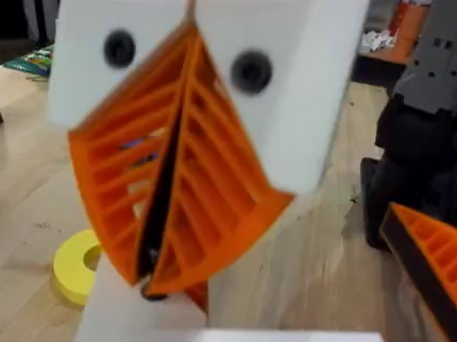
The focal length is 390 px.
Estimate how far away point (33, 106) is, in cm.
64.2
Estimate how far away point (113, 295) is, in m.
0.161
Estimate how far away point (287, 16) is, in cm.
11.0
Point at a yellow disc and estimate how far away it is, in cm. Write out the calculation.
Position in the image: (74, 276)
Endpoints: (53, 260), (88, 268)
Span in pixels = sqrt((88 - 53)**2 + (268 - 260)**2) = 36 px
Physical span ~ 3.4 cm
Distance = focal length * physical span / span in pixels = 390 * 3.4 / 36 = 36.8 cm
